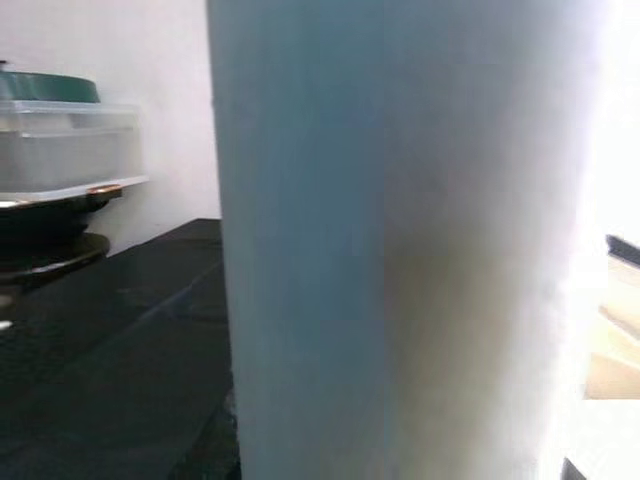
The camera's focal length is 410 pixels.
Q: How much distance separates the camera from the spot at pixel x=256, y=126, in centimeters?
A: That's 5.0 cm.
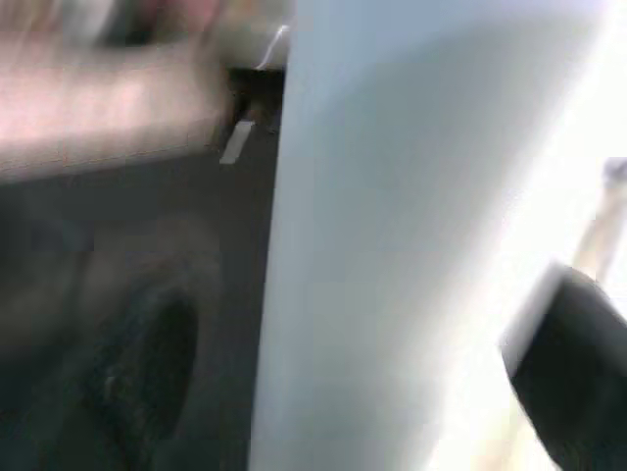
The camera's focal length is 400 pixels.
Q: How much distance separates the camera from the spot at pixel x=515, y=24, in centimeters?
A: That's 4.3 cm.
